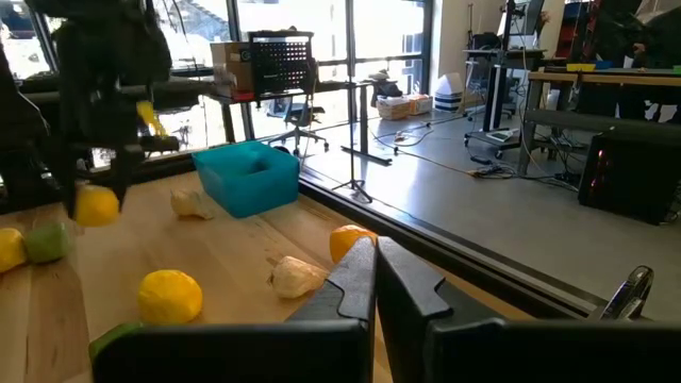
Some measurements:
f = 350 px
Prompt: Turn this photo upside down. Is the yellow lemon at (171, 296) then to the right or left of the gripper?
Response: right

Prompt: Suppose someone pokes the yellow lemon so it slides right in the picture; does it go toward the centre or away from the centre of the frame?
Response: toward the centre

